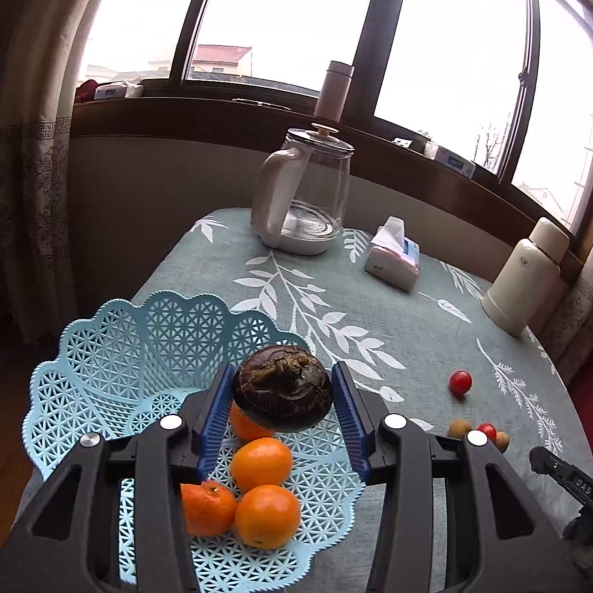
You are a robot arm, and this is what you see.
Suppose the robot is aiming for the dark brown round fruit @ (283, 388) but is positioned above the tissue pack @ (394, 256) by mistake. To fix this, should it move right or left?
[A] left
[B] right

[A]

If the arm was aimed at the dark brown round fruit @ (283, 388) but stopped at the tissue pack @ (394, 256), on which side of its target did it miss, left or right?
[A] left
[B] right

[B]

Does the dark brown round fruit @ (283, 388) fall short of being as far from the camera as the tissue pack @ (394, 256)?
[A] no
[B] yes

[B]

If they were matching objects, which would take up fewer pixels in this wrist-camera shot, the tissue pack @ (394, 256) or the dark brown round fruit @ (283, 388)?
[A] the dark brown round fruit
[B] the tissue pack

[B]

